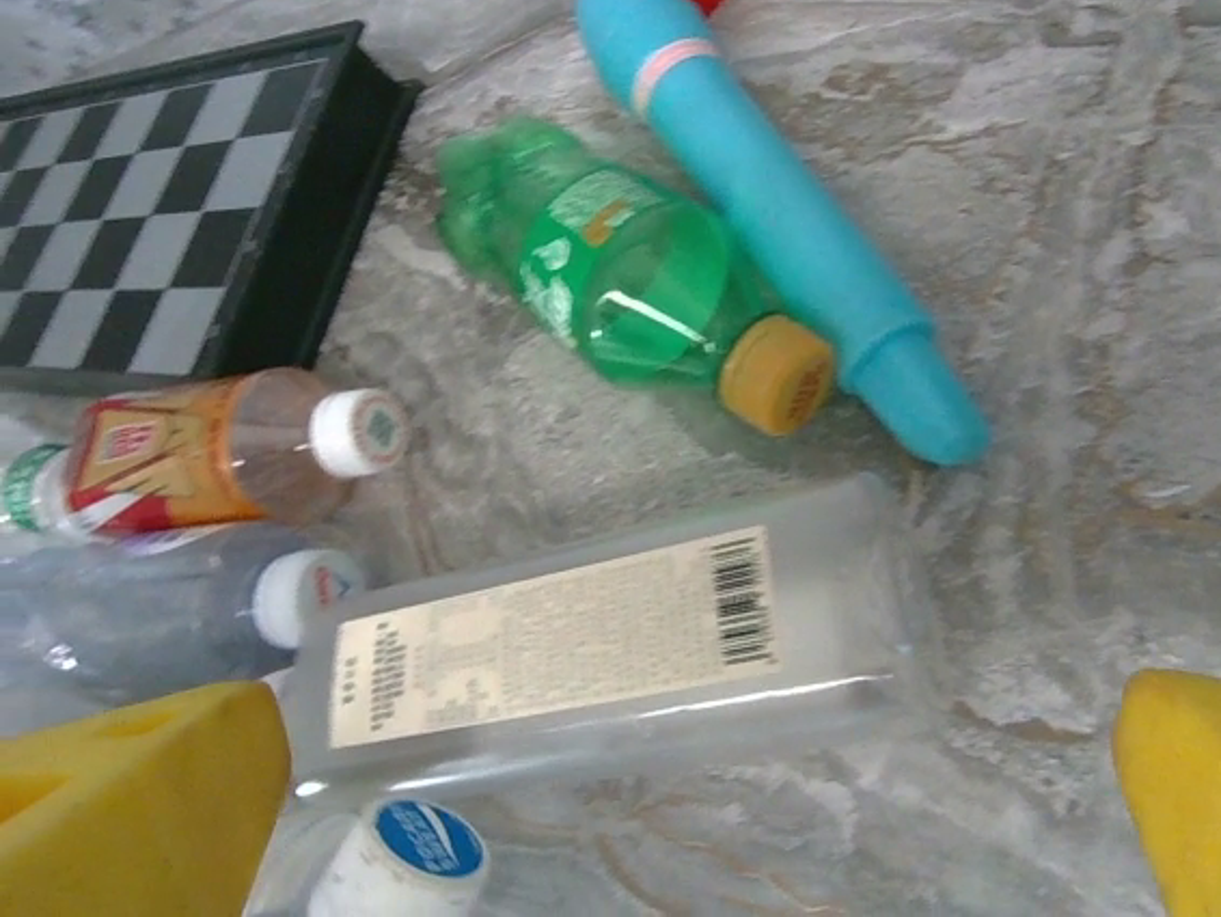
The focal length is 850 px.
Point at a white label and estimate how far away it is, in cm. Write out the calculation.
Position in the image: (669, 620)
Edge pixels: (536, 580), (562, 709)
Apparent span = sqrt((562 - 536)^2 + (709 - 580)^2) = 132 px
Physical span: about 3.2 cm
Distance = focal length * physical span / apparent span = 850 * 3.2 / 132 = 20.6 cm
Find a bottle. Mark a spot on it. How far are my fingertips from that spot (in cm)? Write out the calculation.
Where the fingertips would meet: at (702, 719), depth: about 9.3 cm
Bottle: at (630, 270), depth: about 23.6 cm
Forward = object depth - fingertip depth = 23.6 - 9.3 = 14.3 cm
Right of the fingertips: about -1.8 cm
Down from the fingertips: about -7.2 cm
Distance = sqrt(forward^2 + right^2 + down^2) = sqrt(14.3^2 + (-1.8)^2 + (-7.2)^2) = 16.1 cm
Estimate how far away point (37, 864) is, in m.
0.061
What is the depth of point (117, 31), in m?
0.604
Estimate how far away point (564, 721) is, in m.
0.192
